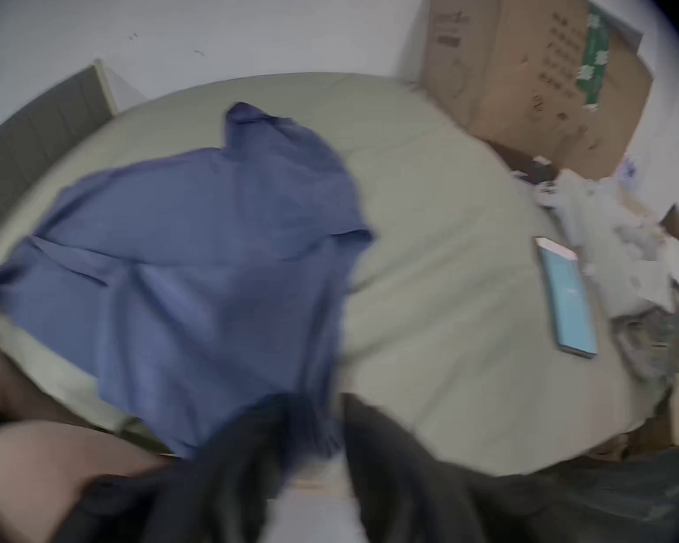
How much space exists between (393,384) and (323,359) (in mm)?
54

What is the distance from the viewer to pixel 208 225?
0.778ft

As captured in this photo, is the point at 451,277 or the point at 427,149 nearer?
the point at 451,277

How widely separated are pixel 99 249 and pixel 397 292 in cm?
35.1

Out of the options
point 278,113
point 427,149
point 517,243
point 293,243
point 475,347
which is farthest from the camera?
point 278,113

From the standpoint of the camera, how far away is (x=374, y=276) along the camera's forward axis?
22.1cm

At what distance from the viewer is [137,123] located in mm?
502

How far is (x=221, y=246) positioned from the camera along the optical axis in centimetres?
22.2

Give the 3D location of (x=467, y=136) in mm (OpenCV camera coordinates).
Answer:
(296, -308, 479)

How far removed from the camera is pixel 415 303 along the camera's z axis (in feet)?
0.686

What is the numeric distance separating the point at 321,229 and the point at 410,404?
17.0 cm

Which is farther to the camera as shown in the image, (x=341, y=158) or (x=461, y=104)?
(x=461, y=104)

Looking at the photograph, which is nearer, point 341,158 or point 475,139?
point 341,158

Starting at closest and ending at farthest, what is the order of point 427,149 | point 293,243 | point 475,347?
point 475,347, point 293,243, point 427,149

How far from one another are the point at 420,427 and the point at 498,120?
63.9cm

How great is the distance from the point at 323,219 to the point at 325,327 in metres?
0.112

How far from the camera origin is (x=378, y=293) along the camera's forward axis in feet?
0.691

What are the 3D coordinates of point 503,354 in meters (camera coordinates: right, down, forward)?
(0.150, 0.071, 0.189)

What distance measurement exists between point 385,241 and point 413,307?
7.4cm

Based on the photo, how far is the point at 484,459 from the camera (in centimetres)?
13.6

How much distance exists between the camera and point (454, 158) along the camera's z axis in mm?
388

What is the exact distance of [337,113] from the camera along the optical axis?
457mm

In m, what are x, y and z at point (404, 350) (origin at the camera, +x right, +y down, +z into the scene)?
(0.050, 0.059, 0.183)
